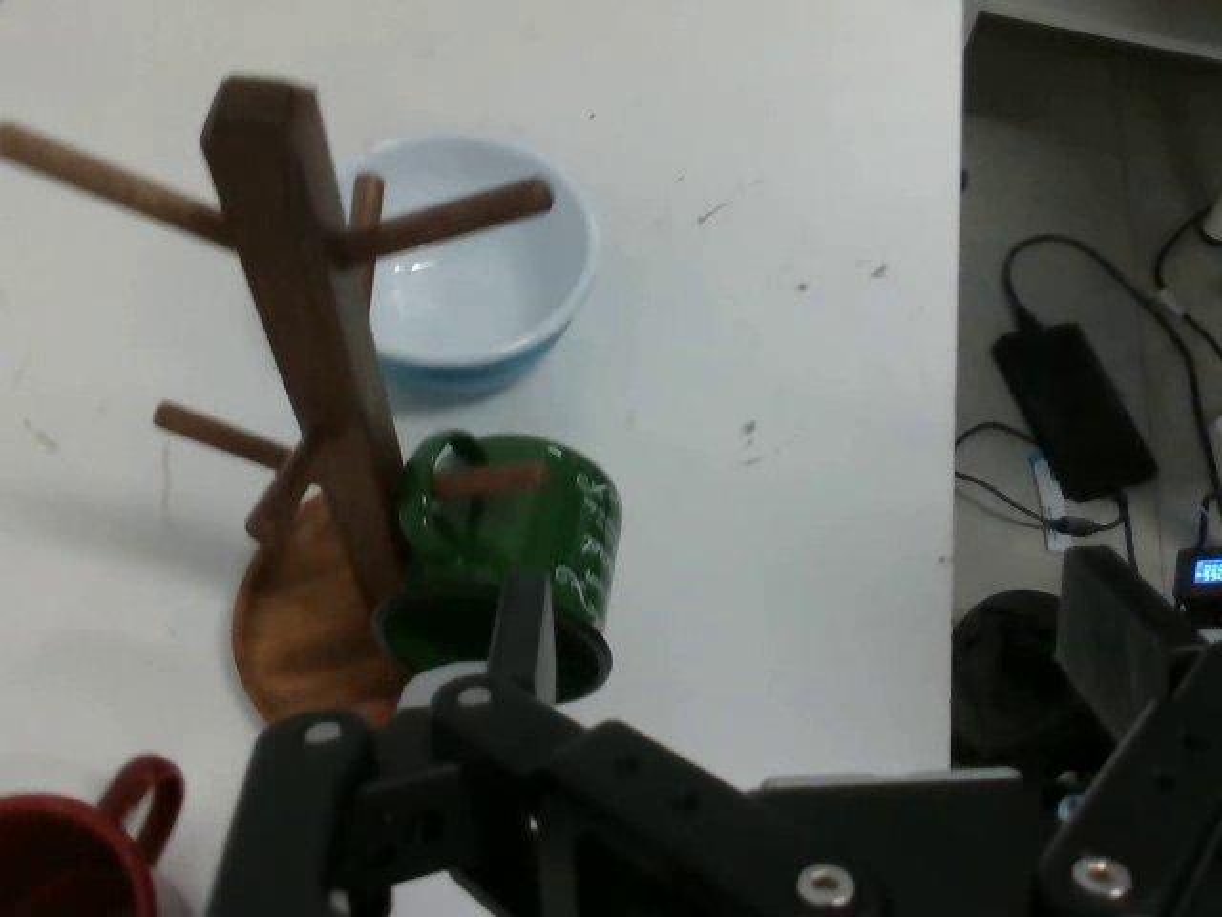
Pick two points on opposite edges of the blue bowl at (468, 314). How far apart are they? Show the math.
Real size ≈ 13.5 cm
Opposite edges: (467, 138), (495, 390)
Size in pixels = √((495 - 467)² + (390 - 138)²) = 254 px
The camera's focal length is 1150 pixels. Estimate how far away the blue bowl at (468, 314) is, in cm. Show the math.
Depth = focal length × real size / size in pixels = 1150 × 13.5 / 254 = 61.1 cm
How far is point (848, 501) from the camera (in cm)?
58.9
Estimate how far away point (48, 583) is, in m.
0.531
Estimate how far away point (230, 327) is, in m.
0.606
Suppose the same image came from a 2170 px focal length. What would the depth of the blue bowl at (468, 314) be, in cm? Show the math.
Depth = focal length × real size / size in pixels = 2170 × 13.5 / 254 = 115.3 cm
